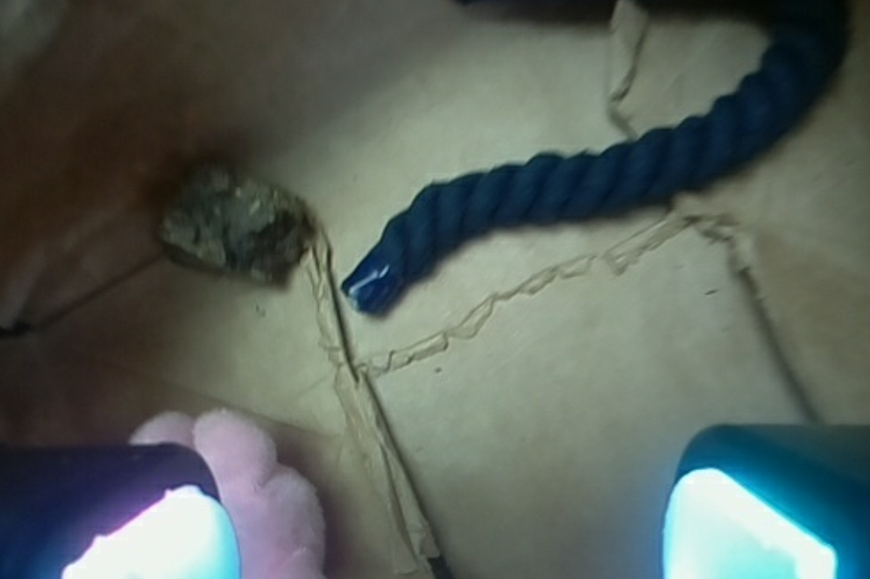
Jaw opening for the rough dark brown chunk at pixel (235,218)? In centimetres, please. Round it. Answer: My estimate is 3 cm.
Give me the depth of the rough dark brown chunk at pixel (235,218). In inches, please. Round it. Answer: That's 6 in.
